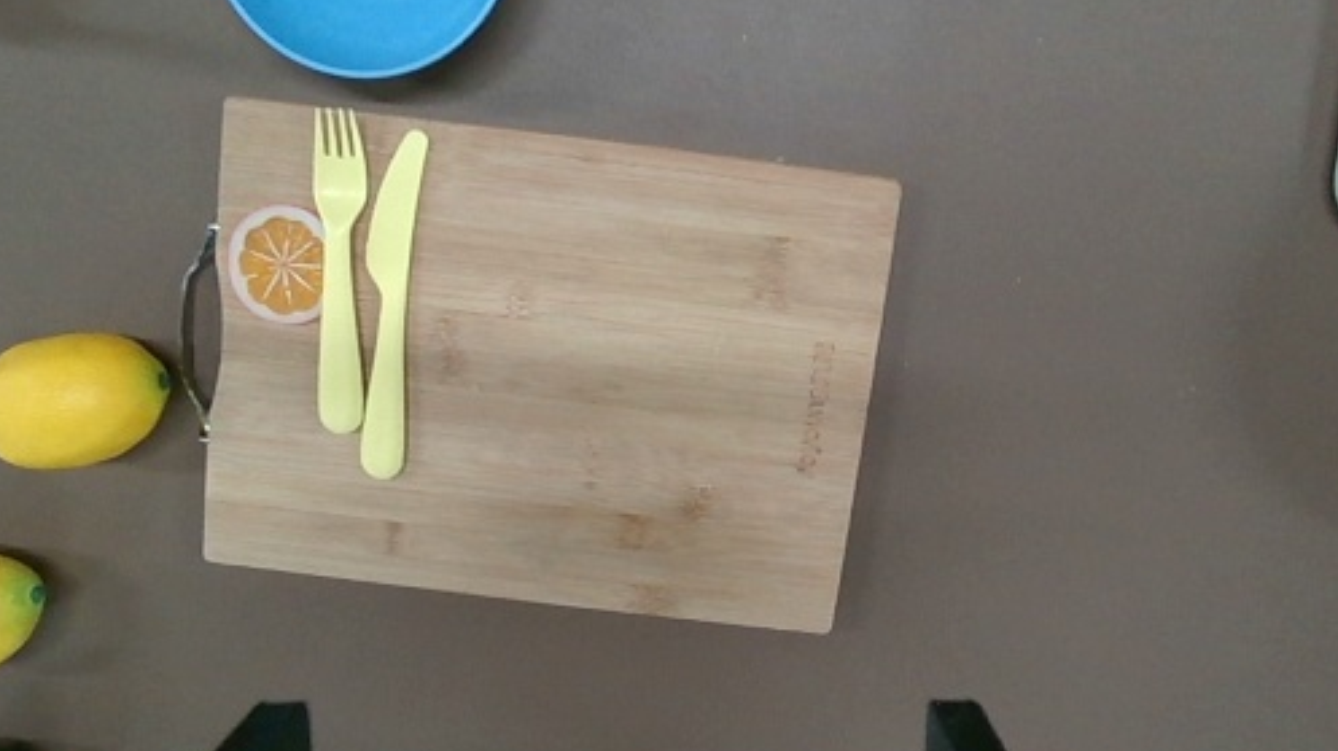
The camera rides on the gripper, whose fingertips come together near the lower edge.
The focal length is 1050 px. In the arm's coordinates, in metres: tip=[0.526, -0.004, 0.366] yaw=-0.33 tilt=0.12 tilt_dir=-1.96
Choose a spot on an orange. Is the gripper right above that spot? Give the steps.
Orange: at (275, 262)
Going straight down, the gripper lands at: (670, 308)
Error right in the picture ≈ -0.191 m
Error up in the picture ≈ 0.028 m
Picture right, in the arm's axes = (cos(yaw), sin(yaw)) = (cos(-0.33), sin(-0.33)) = (0.946, -0.324)
Picture up, in the arm's axes = (-sin(yaw), cos(yaw)) = (0.324, 0.946)
Move = error right × picture right + error up × picture up = -0.191 × (0.946, -0.324) + 0.028 × (0.324, 0.946) = (-0.172, 0.088) m
Goal = tip + move = (0.526, -0.004) + (-0.172, 0.088) = (0.354, 0.084) m
Length of the move = √((-0.172)² + 0.088²) = 0.193 m
Lined up (within 0.02 m)? 0.193 ≥ 0.02, so no
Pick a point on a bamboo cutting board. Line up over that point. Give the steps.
Bamboo cutting board: at (644, 324)
Going straight down, the gripper lands at: (670, 308)
Error right in the picture ≈ -0.012 m
Error up in the picture ≈ -0.007 m
Picture right, in the arm's axes = (cos(yaw), sin(yaw)) = (cos(-0.33), sin(-0.33)) = (0.946, -0.324)
Picture up, in the arm's axes = (-sin(yaw), cos(yaw)) = (0.324, 0.946)
Move = error right × picture right + error up × picture up = -0.012 × (0.946, -0.324) + (-0.007) × (0.324, 0.946) = (-0.014, -0.003) m
Goal = tip + move = (0.526, -0.004) + (-0.014, -0.003) = (0.512, -0.007) m
Length of the move = √((-0.014)² + (-0.003)²) = 0.014 m
Lined up before the move (within 0.02 m)? 0.014 < 0.02, so yes
